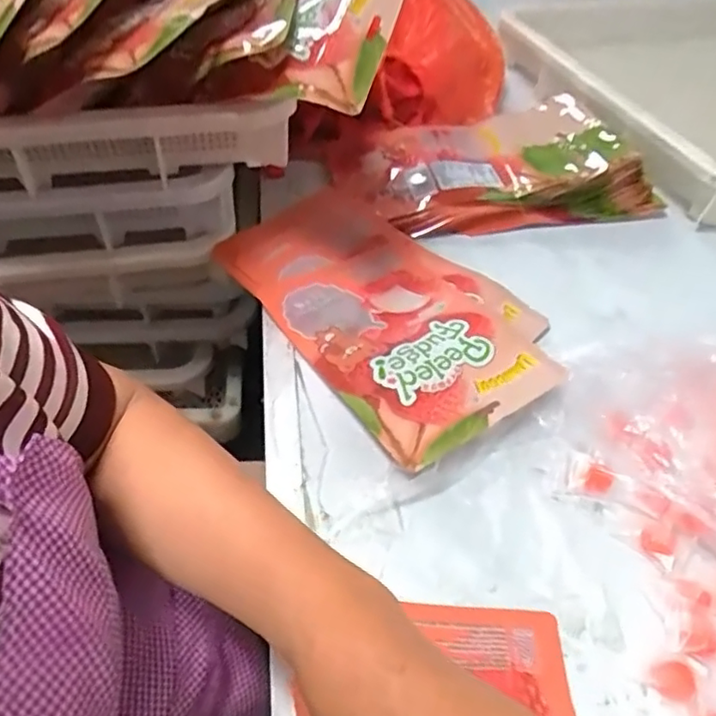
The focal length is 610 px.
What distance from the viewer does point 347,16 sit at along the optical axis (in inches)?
17.88

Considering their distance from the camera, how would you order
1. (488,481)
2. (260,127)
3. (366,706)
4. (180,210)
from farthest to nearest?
(180,210) → (260,127) → (488,481) → (366,706)

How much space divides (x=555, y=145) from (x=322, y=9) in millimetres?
316

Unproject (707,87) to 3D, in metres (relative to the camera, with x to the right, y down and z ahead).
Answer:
(0.502, -0.387, 0.895)

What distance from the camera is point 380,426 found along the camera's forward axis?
43.6cm

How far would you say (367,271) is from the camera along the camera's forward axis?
56.8 centimetres

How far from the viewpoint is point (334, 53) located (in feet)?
1.415

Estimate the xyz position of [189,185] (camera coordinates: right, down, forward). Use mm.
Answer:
(-138, -141, 502)

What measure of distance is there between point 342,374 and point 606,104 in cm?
46.6

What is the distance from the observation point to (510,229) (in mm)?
626

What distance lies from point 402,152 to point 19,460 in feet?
1.806

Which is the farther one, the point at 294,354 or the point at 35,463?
the point at 294,354

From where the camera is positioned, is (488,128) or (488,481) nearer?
(488,481)

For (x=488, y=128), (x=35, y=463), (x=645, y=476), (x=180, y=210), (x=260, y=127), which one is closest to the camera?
(x=35, y=463)

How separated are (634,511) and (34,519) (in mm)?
360

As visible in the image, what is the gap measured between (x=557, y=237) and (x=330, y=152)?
272 mm

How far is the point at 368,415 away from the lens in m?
0.444

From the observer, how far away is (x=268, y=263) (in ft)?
1.805

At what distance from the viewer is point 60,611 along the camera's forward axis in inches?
9.05

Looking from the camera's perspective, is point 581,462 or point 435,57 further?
point 435,57

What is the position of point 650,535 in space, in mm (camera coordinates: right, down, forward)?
(189, 115, 399)

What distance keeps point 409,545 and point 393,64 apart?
0.525m

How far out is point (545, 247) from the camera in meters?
0.622
